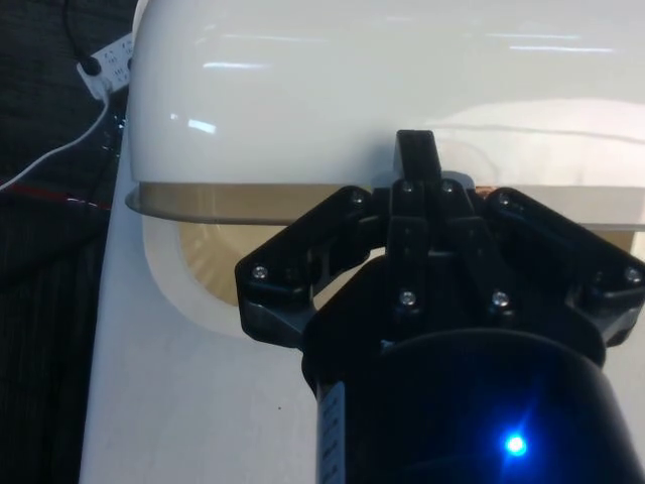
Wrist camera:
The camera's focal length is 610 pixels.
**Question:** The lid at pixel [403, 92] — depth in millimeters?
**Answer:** Around 272 millimetres.

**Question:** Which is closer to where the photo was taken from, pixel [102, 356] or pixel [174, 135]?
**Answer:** Pixel [174, 135] is closer to the camera.

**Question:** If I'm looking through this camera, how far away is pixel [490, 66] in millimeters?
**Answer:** Depth: 266 millimetres.

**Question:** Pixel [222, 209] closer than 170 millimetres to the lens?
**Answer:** no

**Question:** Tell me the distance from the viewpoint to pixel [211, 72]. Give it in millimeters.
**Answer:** That's 271 millimetres.

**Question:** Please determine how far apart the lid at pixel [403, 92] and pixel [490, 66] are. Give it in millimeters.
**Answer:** ~38 millimetres

